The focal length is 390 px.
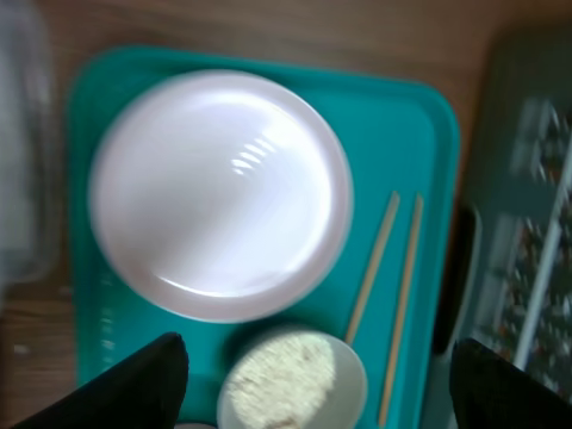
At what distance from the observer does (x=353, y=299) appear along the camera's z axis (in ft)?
1.167

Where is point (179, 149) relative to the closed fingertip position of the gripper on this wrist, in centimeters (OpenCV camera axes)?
(-8.6, -8.2, 20.2)

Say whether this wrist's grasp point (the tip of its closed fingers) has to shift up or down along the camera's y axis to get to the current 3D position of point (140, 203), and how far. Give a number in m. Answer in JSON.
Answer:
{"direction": "up", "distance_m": 0.042}

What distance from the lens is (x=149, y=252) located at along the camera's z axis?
0.304m

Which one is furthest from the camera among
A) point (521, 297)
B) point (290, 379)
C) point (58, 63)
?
point (290, 379)

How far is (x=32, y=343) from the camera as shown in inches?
11.98

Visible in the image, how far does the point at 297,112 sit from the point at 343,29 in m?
0.084

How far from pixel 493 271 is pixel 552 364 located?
19.8 cm

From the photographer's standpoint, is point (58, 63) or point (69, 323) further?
point (69, 323)

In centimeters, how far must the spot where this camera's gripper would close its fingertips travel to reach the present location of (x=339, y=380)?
29.8

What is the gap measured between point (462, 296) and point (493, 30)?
25.1 cm

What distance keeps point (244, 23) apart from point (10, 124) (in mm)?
171

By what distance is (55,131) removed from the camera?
276 millimetres

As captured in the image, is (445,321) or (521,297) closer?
(521,297)

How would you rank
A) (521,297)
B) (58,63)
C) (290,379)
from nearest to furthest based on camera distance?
(58,63) → (521,297) → (290,379)

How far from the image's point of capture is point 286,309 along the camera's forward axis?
13.50 inches

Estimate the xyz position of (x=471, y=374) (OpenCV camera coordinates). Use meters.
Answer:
(0.040, 0.035, 0.080)

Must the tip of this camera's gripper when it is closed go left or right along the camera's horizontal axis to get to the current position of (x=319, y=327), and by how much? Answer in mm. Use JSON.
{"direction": "right", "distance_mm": 24}

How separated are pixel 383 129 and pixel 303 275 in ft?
0.475

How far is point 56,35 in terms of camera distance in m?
0.270

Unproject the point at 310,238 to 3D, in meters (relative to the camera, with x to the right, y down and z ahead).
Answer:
(0.022, 0.021, 0.334)

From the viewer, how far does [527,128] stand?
307 mm

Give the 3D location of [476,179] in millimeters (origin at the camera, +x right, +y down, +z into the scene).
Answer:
(183, -34, 357)

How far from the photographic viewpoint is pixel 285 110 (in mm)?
294

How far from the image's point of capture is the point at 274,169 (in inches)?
12.37

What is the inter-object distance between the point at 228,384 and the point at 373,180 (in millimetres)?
215
